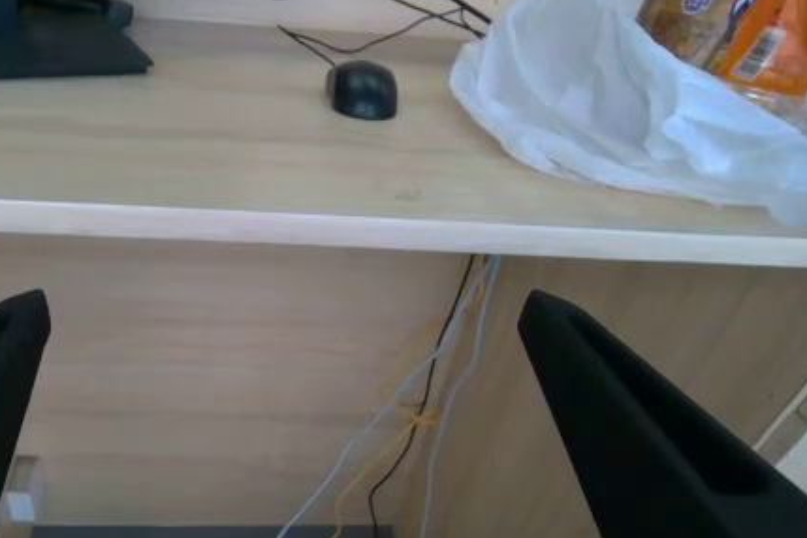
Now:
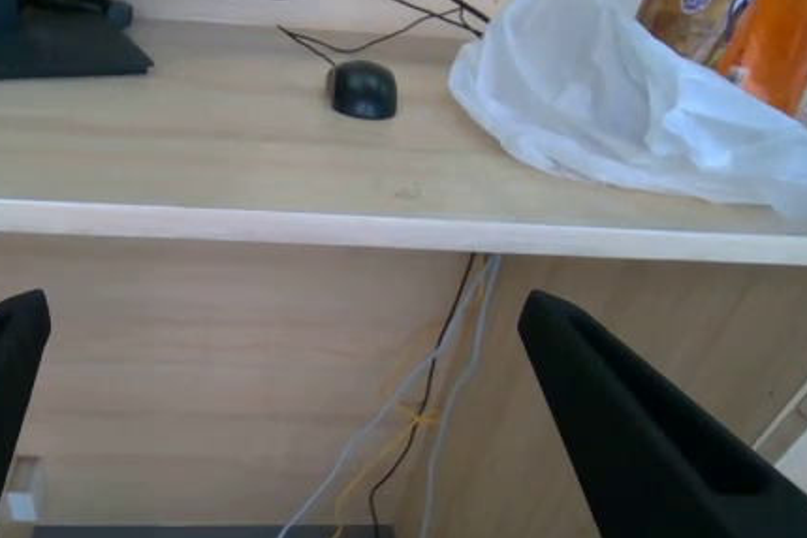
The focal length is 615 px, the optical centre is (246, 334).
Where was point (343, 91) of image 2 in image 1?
[343, 91]
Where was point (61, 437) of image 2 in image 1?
[60, 437]
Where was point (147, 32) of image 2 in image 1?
[148, 32]
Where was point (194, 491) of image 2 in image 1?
[193, 492]
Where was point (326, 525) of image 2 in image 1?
[325, 525]
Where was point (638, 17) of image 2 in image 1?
[639, 19]
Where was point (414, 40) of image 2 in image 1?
[415, 40]
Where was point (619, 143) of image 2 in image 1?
[619, 147]
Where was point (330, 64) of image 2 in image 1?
[330, 65]
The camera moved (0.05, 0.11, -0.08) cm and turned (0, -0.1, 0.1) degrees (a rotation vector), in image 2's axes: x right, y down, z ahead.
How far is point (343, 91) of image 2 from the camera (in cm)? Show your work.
Match in image 1: (343, 91)
Lens distortion: small
Without the rotation = (343, 91) rotated by (0, 0.1, -0.1) degrees = (344, 91)
Parallax in x = 344 - 343 = 1 px, too small to triangulate
Depth by eye ≈ 47.3 cm
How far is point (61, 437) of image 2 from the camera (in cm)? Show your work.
Match in image 1: (60, 437)
Lens distortion: small
Without the rotation = (60, 437) rotated by (0, 0.1, -0.1) degrees = (61, 437)
Parallax in x = 61 - 61 = 0 px, too small to triangulate
Depth by eye ≈ 109.7 cm
